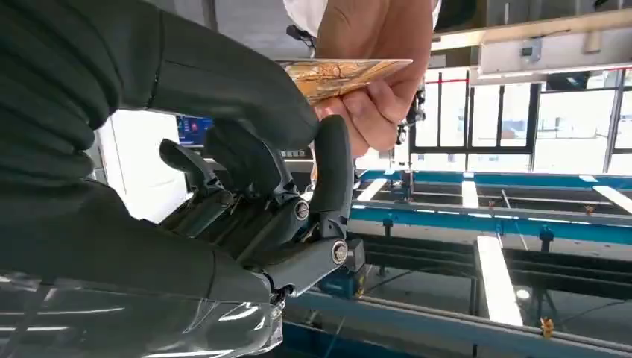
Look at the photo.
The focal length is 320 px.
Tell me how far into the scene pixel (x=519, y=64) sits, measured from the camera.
Pixel (x=519, y=64) sits 245.2cm from the camera.
